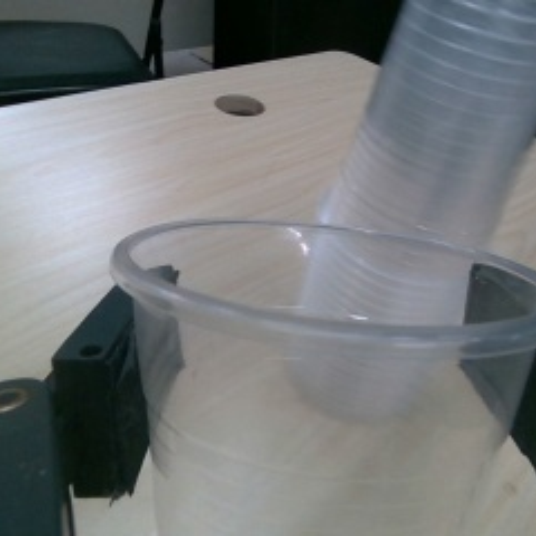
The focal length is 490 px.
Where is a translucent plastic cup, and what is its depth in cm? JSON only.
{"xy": [273, 362], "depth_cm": 5.9}
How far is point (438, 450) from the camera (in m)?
0.064
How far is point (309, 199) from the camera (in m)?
0.364
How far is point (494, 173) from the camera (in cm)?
15.8
